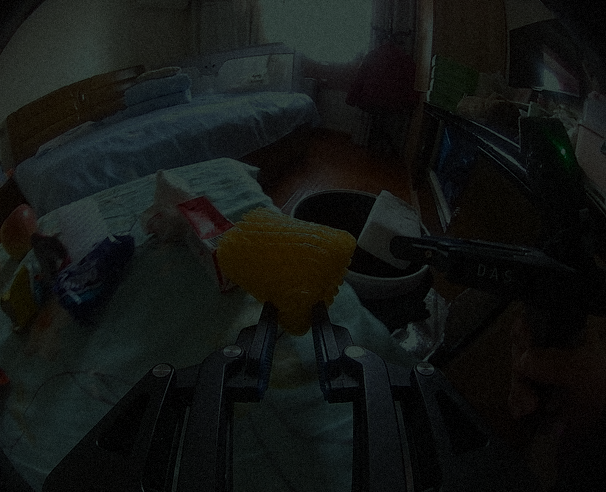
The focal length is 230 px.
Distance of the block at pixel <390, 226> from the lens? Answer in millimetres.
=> Looks like 170 mm.
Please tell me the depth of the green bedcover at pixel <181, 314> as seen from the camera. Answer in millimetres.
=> 167 mm from the camera.
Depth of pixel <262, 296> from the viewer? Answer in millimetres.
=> That's 115 mm.
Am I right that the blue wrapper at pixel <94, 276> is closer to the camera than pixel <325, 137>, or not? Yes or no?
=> Yes
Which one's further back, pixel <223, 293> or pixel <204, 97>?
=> Pixel <204, 97> is more distant.
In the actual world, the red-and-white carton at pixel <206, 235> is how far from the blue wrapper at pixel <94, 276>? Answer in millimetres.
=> The distance is about 112 mm.
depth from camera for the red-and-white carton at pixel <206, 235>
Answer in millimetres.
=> It's roughly 177 mm from the lens.
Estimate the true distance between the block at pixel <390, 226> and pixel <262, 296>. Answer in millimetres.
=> Looks like 114 mm.
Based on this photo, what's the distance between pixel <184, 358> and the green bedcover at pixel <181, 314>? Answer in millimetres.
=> Best guess: 39 mm.
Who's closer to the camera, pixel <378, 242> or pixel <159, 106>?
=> Should be pixel <378, 242>.
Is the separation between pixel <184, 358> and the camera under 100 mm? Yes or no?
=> No
